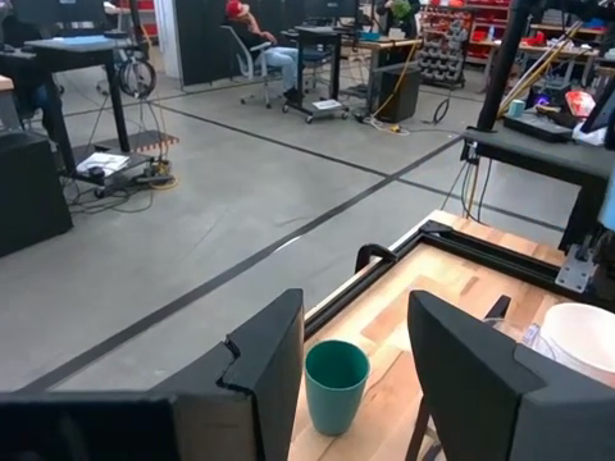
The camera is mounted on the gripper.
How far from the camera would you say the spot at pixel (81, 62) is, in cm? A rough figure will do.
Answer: It's about 264 cm away.
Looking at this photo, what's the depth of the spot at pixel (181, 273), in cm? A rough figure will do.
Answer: Roughly 219 cm from the viewpoint.
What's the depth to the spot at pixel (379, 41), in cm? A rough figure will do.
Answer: About 448 cm.
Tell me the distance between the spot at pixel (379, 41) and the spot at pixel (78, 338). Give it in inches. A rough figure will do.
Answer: It's about 161 in.
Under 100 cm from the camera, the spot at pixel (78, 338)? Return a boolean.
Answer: False
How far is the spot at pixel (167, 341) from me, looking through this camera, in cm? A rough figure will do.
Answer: Its depth is about 178 cm.
